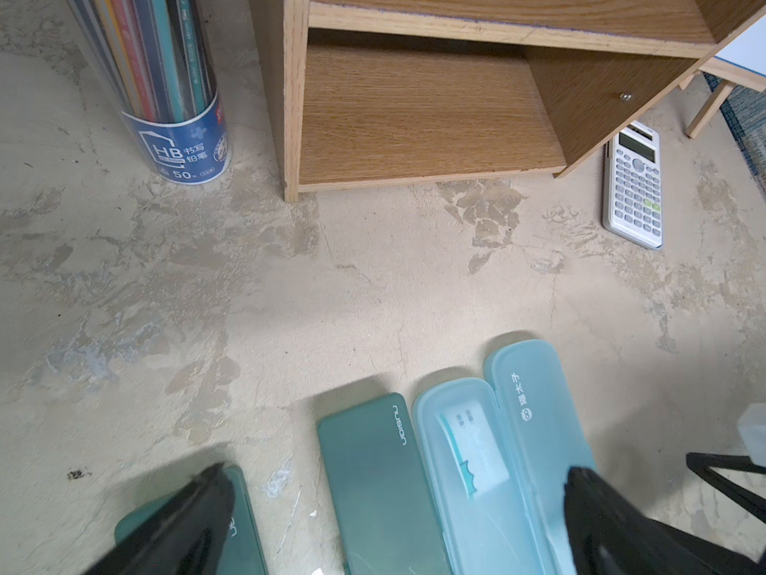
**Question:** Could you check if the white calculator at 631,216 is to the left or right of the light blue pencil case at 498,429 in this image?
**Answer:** right

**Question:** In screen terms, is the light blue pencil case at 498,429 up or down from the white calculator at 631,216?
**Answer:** down

